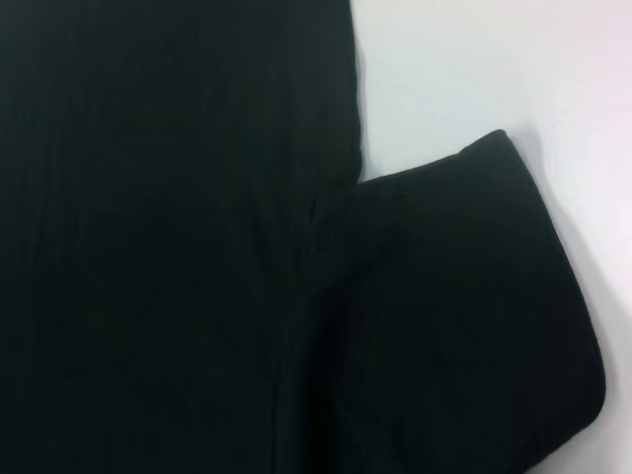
Point (x=125, y=130) is how far from the camera (m)? 0.404
Point (x=291, y=252) is how far from the camera (m)? 0.285
Point (x=226, y=424) is how far from the camera (m)? 0.273
Point (x=215, y=355) is how far from the camera (m)? 0.290
Point (x=39, y=28) is how far from the camera (m)? 0.538
